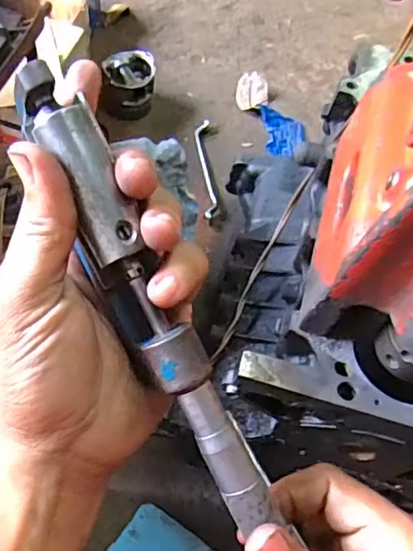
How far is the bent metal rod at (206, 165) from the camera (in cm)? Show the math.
Opposite edges: (201, 123), (213, 222)
Real span: about 17.2 cm
Apparent span = sqrt((213 - 201)^2 + (222 - 123)^2) = 100 px
Focal length: about 550 px
Depth = focal length * real span / apparent span = 550 * 17.2 / 100 = 94.6 cm
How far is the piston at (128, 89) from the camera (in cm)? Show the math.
Opposite edges: (128, 50), (128, 120)
Real span: about 12.7 cm
Apparent span = 120 - 50 = 70 px
Depth = focal length * real span / apparent span = 550 * 12.7 / 70 = 99.8 cm
